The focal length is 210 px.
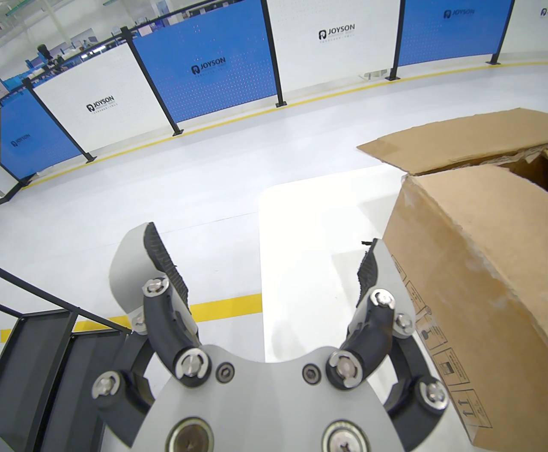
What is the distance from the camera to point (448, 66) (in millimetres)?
2395

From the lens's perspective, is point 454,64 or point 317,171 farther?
point 454,64

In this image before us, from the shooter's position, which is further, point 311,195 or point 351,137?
point 351,137

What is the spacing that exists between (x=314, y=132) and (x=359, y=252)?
1940 mm

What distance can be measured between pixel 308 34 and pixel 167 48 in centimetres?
153.1

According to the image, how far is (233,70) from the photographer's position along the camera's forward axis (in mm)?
2290

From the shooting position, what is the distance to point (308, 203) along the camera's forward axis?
0.427 meters

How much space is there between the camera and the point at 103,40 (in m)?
1.932

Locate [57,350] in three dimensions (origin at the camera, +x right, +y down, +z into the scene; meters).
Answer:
(-0.744, 0.425, 0.664)

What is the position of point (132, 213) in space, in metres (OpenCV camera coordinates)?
(-1.126, -0.151, 1.704)

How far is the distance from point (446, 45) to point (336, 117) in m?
1.856

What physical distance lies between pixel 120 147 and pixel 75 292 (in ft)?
7.555

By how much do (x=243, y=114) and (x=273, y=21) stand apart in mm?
997

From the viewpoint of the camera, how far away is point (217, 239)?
1327 millimetres

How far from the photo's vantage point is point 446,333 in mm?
178

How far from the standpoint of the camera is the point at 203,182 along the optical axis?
5.865 ft

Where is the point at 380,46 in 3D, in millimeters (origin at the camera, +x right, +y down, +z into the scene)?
(1339, -2159, 2223)

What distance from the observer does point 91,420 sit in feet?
2.500

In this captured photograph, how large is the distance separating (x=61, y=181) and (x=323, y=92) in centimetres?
361.0

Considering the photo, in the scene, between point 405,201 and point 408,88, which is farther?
point 408,88

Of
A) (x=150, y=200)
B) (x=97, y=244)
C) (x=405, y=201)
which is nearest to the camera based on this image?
(x=405, y=201)

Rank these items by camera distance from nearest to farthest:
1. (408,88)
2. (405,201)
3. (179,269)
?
(405,201) → (179,269) → (408,88)

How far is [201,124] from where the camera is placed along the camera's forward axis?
106.97 inches
